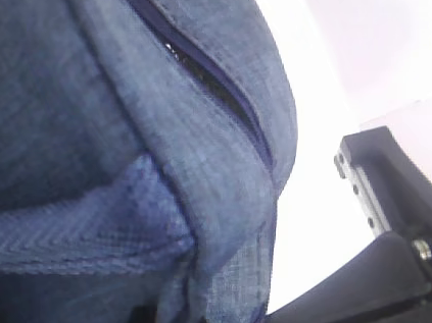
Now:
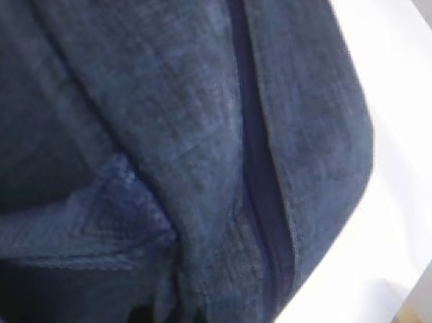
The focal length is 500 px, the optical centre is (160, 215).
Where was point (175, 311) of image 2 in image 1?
moved
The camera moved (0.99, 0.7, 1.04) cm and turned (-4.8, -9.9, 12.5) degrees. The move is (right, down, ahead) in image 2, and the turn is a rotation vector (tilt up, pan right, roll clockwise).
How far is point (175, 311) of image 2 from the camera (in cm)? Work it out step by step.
Same point in image 1: it moved, so can't triangulate
Depth by eye ≈ 10.1 cm
